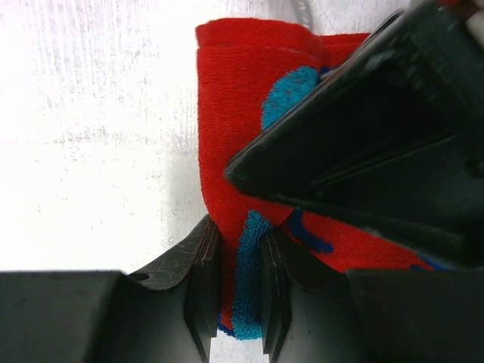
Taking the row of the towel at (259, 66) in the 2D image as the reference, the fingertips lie below it.
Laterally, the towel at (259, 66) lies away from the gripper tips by 0.9 cm to the right.
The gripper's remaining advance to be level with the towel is 1.3 cm.
